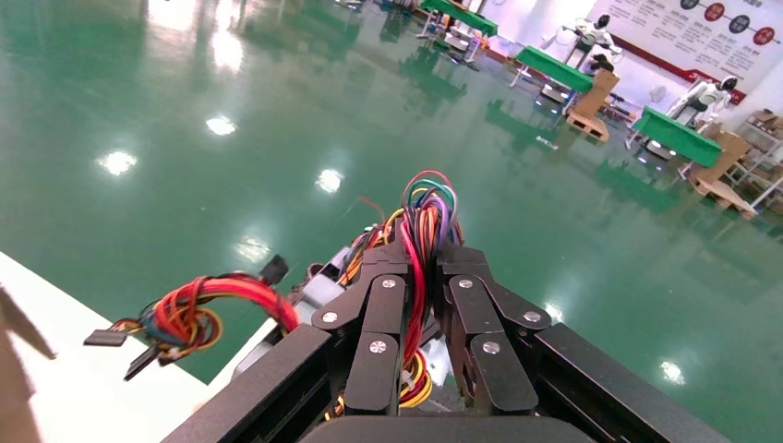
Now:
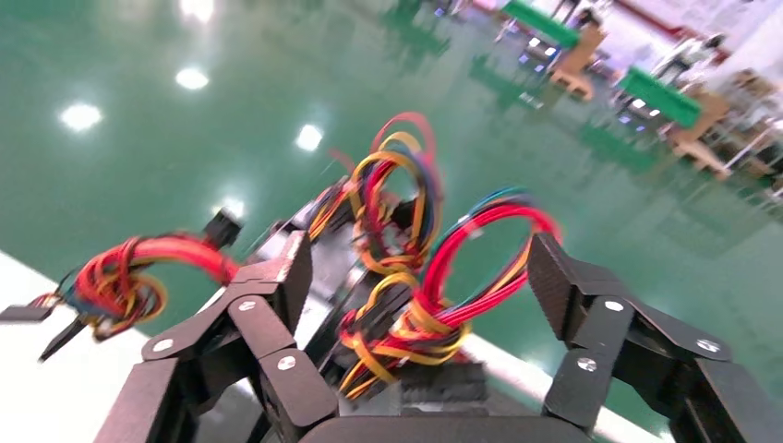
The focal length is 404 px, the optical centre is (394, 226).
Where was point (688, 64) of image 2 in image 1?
[703, 105]
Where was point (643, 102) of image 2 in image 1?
[660, 143]
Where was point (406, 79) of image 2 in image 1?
[424, 124]
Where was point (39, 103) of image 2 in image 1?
[85, 151]
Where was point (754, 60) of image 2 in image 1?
[771, 101]
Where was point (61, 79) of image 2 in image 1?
[105, 129]
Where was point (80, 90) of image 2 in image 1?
[121, 139]
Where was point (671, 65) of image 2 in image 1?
[686, 106]
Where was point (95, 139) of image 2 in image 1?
[134, 184]
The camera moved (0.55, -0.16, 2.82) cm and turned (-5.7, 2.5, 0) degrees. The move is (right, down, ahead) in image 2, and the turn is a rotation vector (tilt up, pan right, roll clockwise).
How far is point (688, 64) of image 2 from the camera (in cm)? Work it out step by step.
In image 1: (703, 105)
Lens distortion: small
Corrected for the turn = (703, 105) rotated by (5.7, -2.5, 0) degrees = (686, 64)
Disparity in x = 686 - 688 = -2 px, too small to triangulate
Depth: about 520.4 cm
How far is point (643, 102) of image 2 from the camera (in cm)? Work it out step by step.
In image 1: (660, 143)
Lens distortion: small
Corrected for the turn = (660, 143) rotated by (5.7, -2.5, 0) degrees = (642, 103)
Disparity in x = 642 - 643 = -1 px, too small to triangulate
Depth: about 483.5 cm
